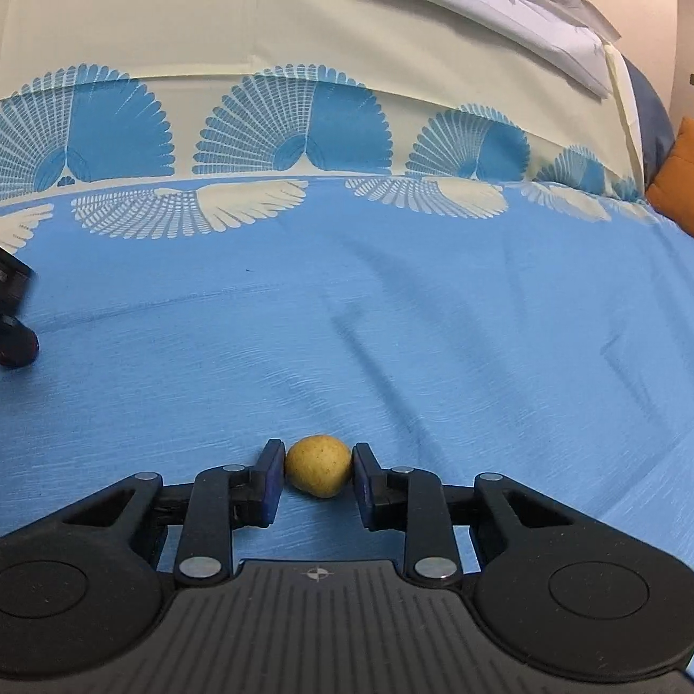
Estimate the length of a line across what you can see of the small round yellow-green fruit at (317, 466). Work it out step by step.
Physical size: about 2.1 cm
Opposite edges: (307, 492), (330, 436)
Apparent size = sqrt((330 - 307)^2 + (492 - 436)^2) = 61 px
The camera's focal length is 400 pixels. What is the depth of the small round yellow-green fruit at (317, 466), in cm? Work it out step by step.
Distance = focal length * physical size / apparent size = 400 * 2.1 / 61 = 13.8 cm
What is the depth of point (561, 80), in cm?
53.5
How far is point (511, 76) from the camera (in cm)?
49.9
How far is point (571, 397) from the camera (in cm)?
19.9
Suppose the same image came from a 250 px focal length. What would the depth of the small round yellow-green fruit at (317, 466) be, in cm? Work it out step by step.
Distance = focal length * physical size / apparent size = 250 * 2.1 / 61 = 8.6 cm
